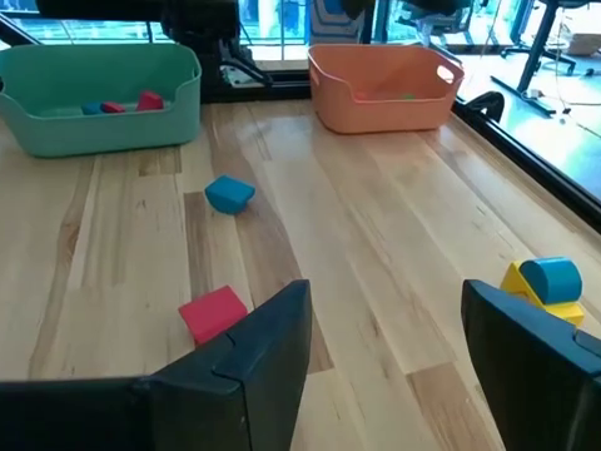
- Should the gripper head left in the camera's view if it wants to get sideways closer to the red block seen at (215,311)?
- Yes
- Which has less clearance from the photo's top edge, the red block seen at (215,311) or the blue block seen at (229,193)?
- The blue block
